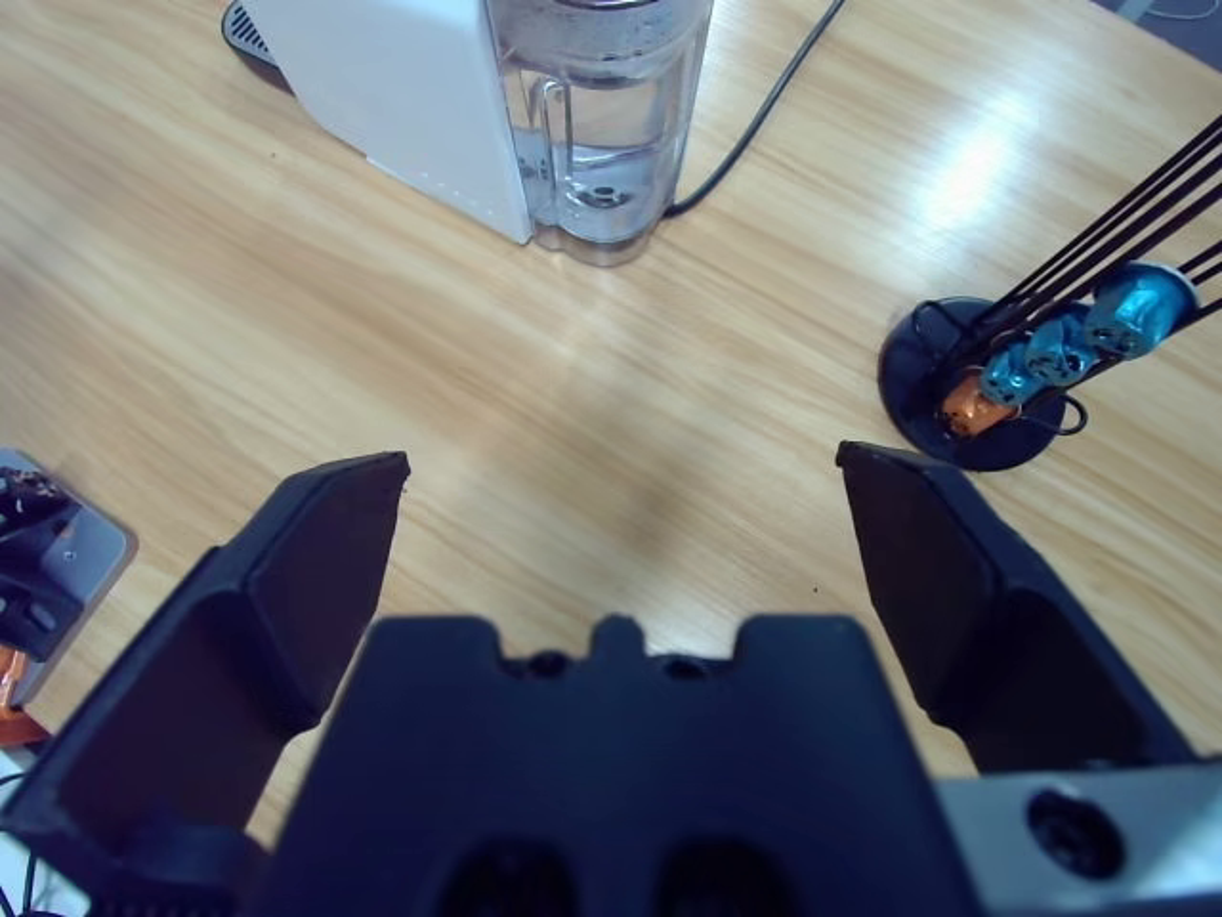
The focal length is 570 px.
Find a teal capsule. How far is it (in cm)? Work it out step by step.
Pixel: (1142, 300)
Edge pixels: (1104, 277), (1163, 337)
Size in the image = √((1163 − 1104)² + (337 − 277)²) = 84 px
Real size ≈ 3.1 cm
Depth = focal length × real size / size in the image = 570 × 3.1 / 84 = 21.0 cm
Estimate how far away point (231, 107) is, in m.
0.381
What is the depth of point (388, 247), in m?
0.360
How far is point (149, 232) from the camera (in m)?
0.360
